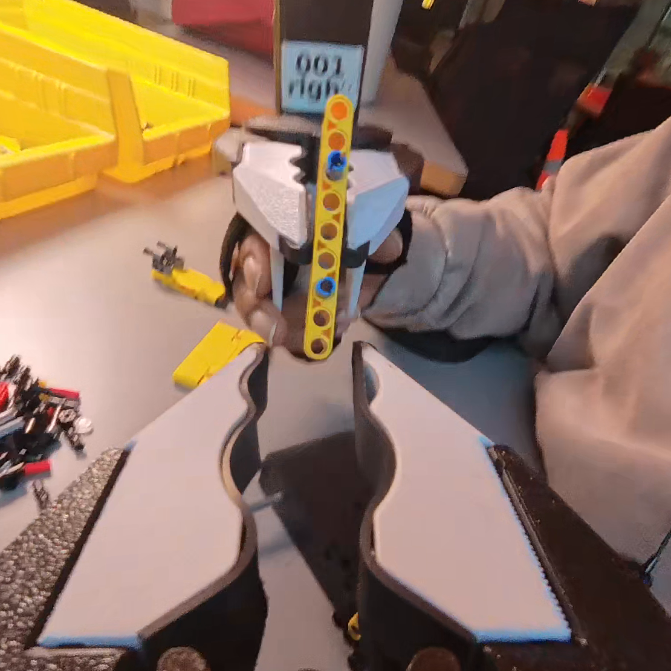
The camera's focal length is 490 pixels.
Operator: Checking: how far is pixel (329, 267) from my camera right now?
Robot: That's 13.9 cm.
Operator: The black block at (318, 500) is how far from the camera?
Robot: The black block at (318, 500) sits about 22.4 cm away.
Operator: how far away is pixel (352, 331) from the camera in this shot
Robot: Its depth is about 41.2 cm.
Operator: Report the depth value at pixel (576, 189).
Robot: 41.2 cm.
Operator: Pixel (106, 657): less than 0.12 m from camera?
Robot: yep
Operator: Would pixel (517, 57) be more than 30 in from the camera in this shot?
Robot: yep
